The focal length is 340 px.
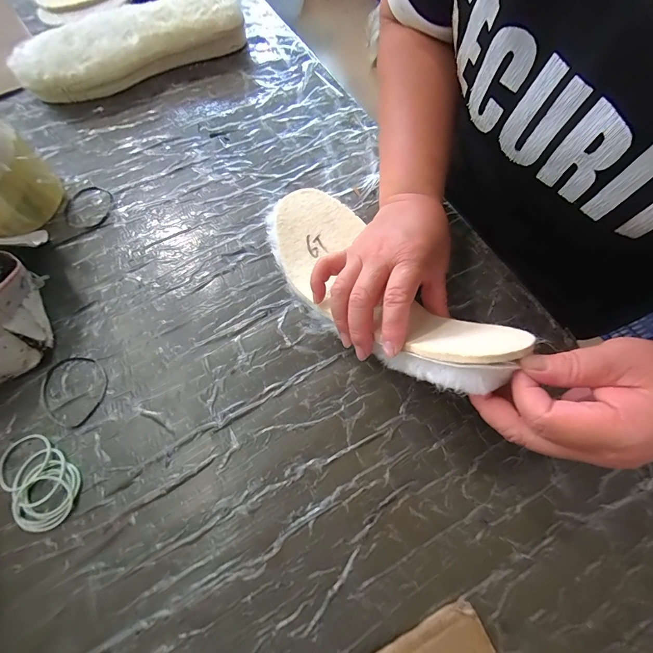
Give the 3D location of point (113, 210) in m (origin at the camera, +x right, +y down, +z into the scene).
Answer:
(-0.233, -0.126, 0.365)

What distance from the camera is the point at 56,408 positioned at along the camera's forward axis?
0.292 metres

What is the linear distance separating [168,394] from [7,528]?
0.479 ft

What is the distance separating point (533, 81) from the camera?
220mm

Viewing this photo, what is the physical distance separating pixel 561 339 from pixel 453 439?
14.1cm

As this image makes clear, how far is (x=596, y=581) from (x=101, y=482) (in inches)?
15.22

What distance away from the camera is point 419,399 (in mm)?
298

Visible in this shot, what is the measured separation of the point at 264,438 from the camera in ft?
0.936

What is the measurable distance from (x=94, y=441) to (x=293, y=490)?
17.3 centimetres

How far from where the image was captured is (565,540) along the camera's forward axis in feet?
0.840

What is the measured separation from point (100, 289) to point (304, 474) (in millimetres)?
267

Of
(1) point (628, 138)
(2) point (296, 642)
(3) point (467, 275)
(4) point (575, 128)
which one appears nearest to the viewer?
(1) point (628, 138)

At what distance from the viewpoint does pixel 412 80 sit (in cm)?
30.6

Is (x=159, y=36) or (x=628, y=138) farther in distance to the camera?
(x=159, y=36)

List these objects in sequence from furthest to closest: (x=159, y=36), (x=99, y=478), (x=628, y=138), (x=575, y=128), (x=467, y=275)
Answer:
(x=159, y=36)
(x=467, y=275)
(x=99, y=478)
(x=575, y=128)
(x=628, y=138)

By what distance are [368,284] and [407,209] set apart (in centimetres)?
8.0

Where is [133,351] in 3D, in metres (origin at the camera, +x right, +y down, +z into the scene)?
(-0.180, 0.023, 0.312)

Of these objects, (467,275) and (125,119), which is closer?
(467,275)

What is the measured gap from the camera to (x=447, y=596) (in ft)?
0.807

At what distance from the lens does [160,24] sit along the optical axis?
0.412 meters

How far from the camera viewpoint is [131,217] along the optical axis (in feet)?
1.194

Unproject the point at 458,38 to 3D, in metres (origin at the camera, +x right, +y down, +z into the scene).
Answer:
(0.101, -0.221, 0.257)

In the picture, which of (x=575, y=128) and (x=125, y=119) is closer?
(x=575, y=128)
